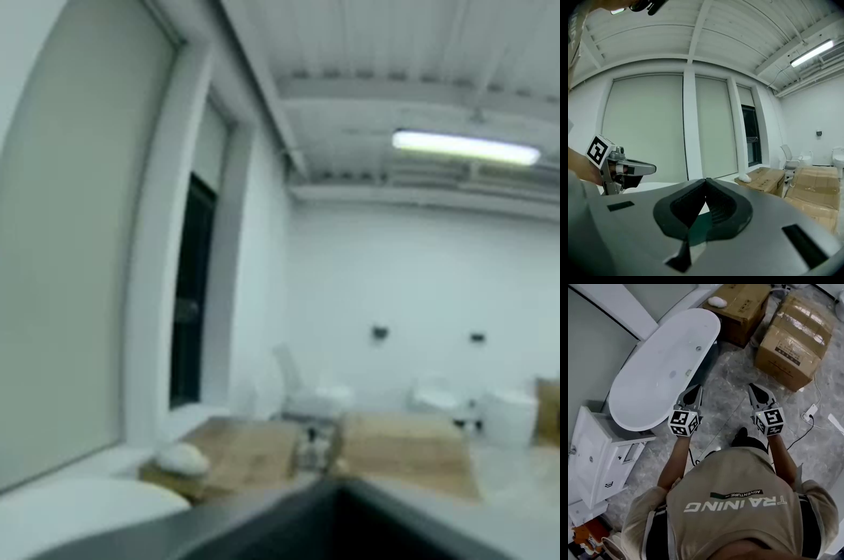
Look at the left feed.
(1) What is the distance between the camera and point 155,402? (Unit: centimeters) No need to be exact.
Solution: Somewhere near 143 cm.
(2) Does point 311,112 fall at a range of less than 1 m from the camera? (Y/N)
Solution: N.
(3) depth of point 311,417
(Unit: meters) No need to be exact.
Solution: Estimated at 2.13 m.
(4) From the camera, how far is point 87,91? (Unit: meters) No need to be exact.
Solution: Around 1.18 m.
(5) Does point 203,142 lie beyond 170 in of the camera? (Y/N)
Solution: N.
